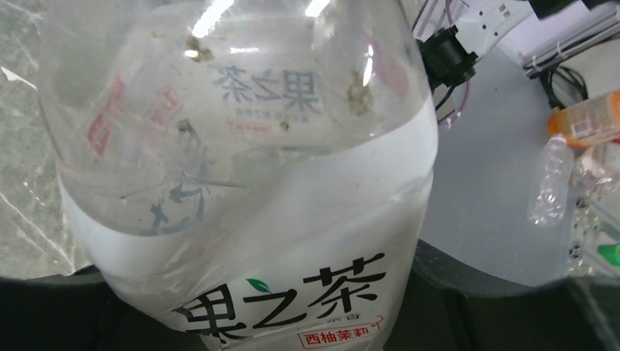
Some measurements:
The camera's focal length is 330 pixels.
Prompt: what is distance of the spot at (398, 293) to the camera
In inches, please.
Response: I'd estimate 3.2in.

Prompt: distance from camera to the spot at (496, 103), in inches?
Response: Maybe 27.4in.

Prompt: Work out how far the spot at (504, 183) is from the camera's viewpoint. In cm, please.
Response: 64.4cm from the camera.

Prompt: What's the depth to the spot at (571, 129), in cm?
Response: Somewhere near 68.5cm.

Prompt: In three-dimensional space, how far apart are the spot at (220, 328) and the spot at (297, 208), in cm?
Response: 3.5cm

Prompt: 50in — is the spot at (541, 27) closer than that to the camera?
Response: yes

